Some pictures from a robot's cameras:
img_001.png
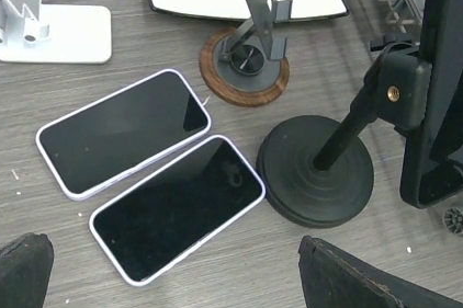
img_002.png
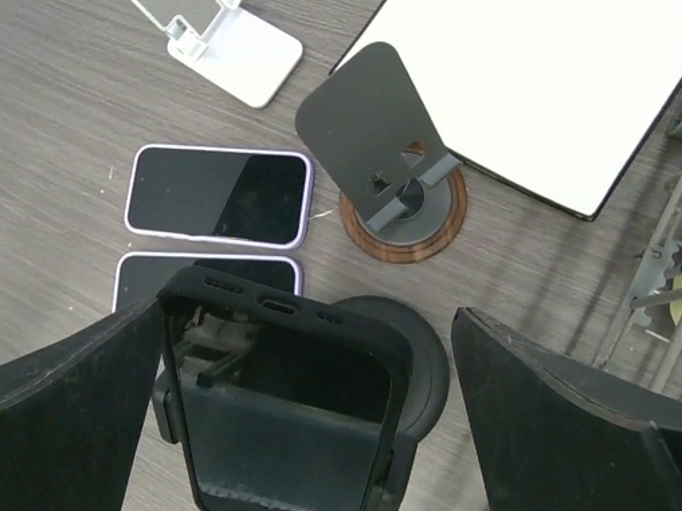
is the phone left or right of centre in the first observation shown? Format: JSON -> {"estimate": "left"}
